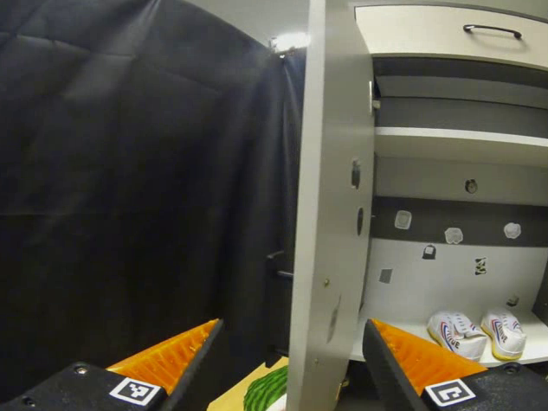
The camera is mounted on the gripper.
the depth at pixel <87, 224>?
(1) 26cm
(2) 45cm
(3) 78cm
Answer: 2
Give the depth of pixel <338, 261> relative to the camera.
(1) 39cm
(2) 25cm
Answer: 2
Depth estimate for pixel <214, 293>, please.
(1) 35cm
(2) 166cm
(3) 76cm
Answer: 3
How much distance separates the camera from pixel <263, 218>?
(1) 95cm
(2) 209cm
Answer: 1
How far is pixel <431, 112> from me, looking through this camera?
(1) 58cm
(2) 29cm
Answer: 1
